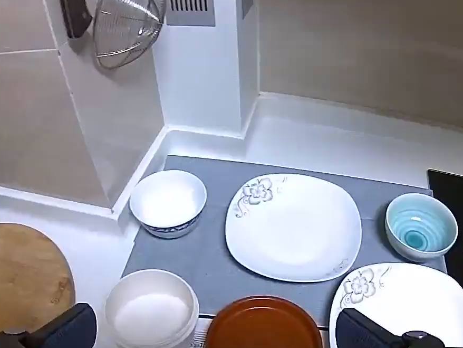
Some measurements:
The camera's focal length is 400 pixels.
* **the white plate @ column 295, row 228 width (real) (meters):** 0.207
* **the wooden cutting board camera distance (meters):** 0.566
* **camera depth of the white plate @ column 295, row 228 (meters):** 0.613
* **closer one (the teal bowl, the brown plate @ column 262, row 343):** brown plate
